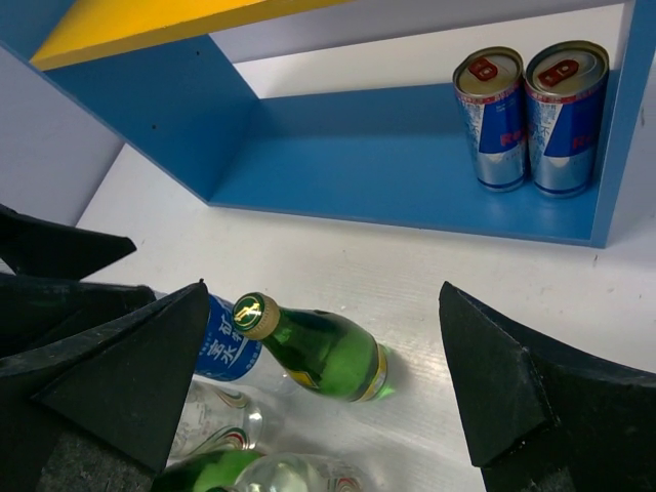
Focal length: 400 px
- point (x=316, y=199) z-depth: 20.0 in
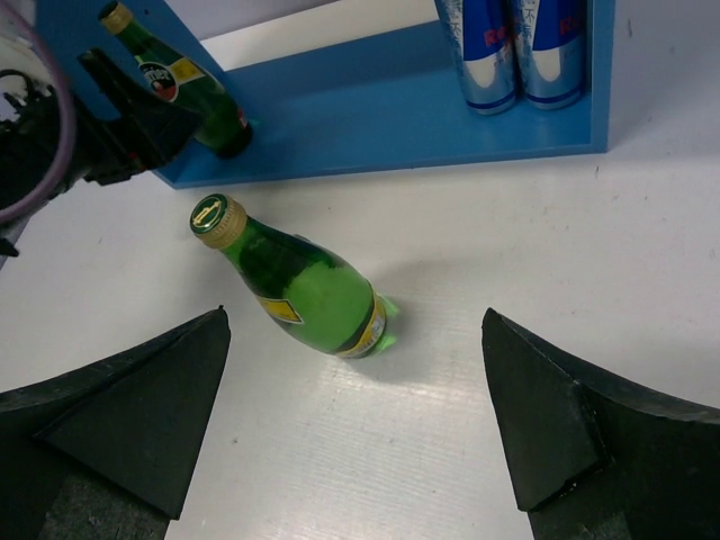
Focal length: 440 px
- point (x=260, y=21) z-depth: 27.5 in
